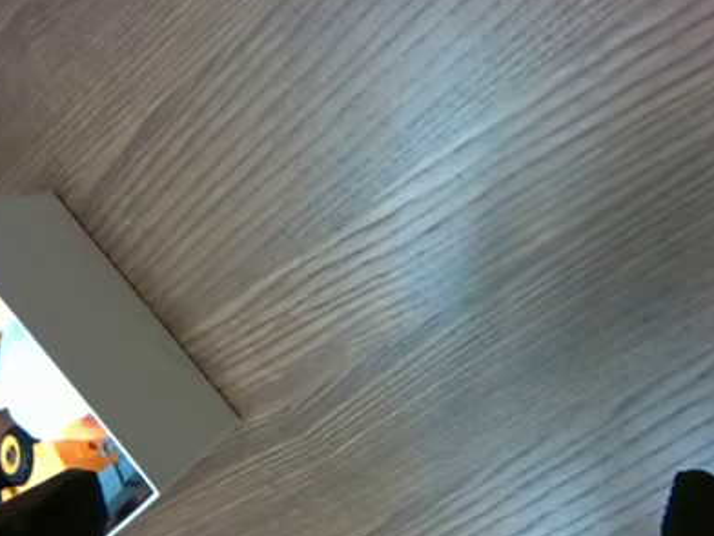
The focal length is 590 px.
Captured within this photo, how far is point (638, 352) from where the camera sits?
30.4 cm

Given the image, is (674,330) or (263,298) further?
(263,298)

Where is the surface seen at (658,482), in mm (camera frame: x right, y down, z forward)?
(164, 117, 311)

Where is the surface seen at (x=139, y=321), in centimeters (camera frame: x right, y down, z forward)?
(-13.4, 3.3, 36.7)

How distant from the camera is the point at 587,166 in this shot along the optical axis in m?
0.30

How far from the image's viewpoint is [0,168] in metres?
0.40

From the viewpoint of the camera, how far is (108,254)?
38.4cm

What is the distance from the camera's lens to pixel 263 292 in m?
0.36

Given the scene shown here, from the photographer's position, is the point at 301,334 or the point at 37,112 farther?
the point at 37,112

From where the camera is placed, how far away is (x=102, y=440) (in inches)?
13.28

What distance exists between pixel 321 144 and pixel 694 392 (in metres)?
0.24

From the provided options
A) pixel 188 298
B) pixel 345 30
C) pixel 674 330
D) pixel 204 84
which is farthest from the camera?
pixel 188 298

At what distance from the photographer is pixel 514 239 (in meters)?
0.31

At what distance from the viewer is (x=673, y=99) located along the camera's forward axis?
0.28 metres

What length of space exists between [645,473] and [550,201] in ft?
0.52

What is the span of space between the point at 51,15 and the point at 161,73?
0.08m

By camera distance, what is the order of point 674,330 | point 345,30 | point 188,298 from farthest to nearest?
1. point 188,298
2. point 345,30
3. point 674,330

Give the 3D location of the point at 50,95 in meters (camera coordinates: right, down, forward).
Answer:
(-0.191, -0.107, 0.376)

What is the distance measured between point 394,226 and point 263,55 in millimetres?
120

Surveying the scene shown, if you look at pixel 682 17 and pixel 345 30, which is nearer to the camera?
pixel 682 17

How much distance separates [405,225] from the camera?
0.33 m

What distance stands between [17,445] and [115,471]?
0.07 meters

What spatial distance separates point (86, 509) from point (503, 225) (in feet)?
0.85
